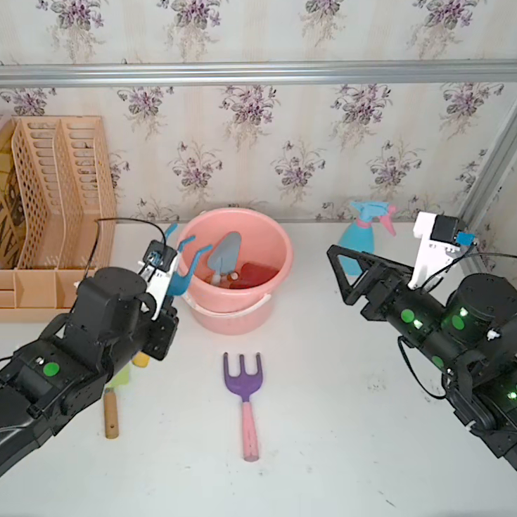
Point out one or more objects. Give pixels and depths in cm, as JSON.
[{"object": "red shovel wooden handle", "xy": [250, 274], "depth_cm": 99.6}, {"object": "purple rake pink handle", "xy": [245, 383], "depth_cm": 95.4}]
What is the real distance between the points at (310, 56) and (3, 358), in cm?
78.6
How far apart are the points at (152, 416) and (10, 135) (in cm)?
60.2
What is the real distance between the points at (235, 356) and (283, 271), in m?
0.203
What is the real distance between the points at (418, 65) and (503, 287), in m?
0.629
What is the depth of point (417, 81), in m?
1.017
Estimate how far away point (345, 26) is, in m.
0.938
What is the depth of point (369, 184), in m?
1.202
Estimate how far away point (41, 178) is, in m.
1.156
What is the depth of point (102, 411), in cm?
91.7
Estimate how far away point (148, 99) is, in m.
1.045
